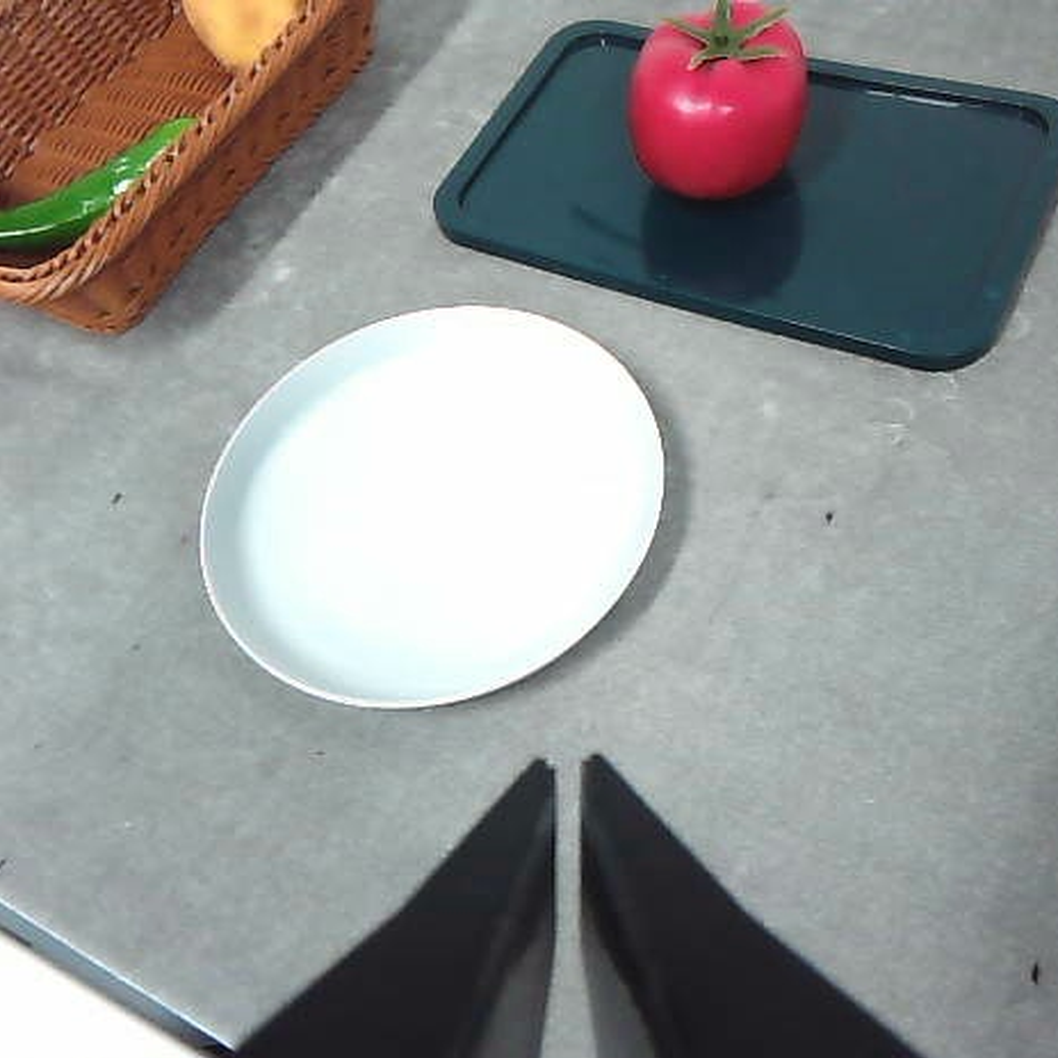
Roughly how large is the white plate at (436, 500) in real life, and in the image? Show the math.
Actual size ≈ 18.4 cm
Opposite edges: (204, 507), (660, 507)
Apparent size = 660 - 204 = 456 px
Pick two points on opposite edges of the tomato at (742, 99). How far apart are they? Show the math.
Actual size ≈ 7.4 cm
Opposite edges: (630, 99), (806, 99)
Apparent size = 806 - 630 = 176 px
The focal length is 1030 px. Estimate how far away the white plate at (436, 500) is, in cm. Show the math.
Distance from the camera = focal length * actual size / apparent size = 1030 * 18.4 / 456 = 41.6 cm
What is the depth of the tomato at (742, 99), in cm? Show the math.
Distance from the camera = focal length * actual size / apparent size = 1030 * 7.4 / 176 = 43.3 cm
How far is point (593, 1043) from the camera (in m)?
0.309
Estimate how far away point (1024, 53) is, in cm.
49.6
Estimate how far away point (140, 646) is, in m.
0.408
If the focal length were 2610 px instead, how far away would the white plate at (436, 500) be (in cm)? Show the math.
Distance from the camera = focal length * actual size / apparent size = 2610 * 18.4 / 456 = 105.3 cm
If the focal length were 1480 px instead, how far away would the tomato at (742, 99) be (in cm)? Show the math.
Distance from the camera = focal length * actual size / apparent size = 1480 * 7.4 / 176 = 62.2 cm
